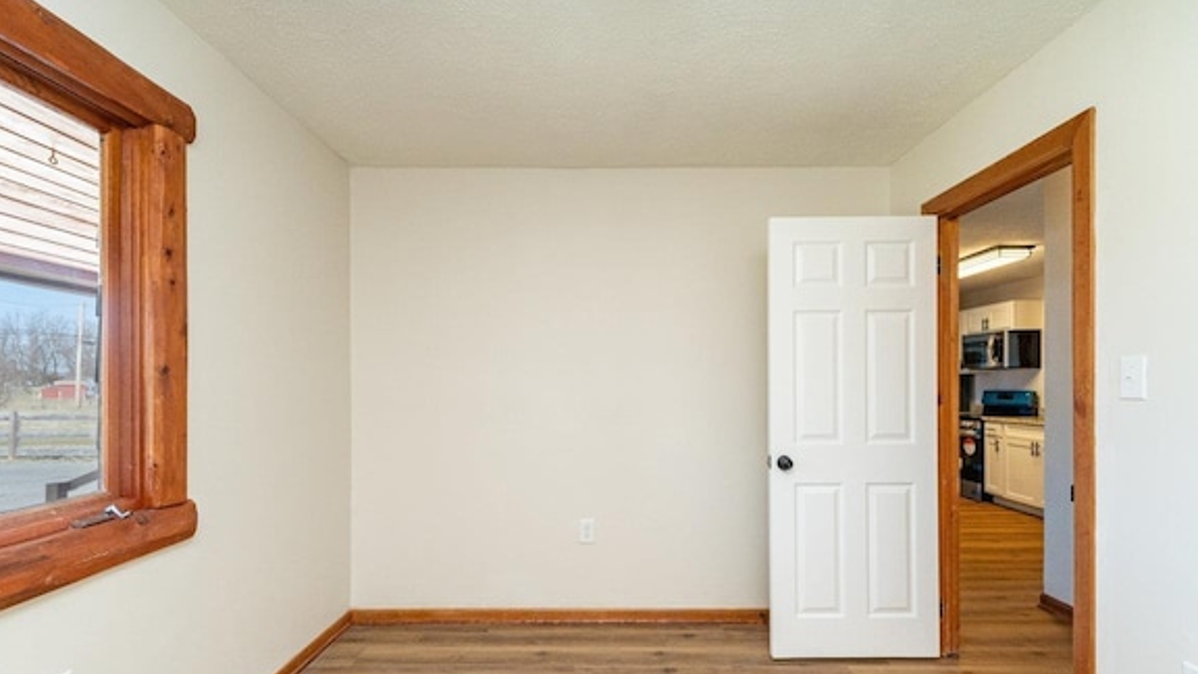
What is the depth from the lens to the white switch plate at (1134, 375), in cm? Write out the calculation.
Edge pixels: (1133, 355), (1133, 400)
Real span parallel to the image plane ~ 13.2 cm
Span in pixels = 400 - 355 = 45 px
Focal length ~ 610 px
Depth = focal length * real span / span in pixels = 610 * 13.2 / 45 = 178.9 cm
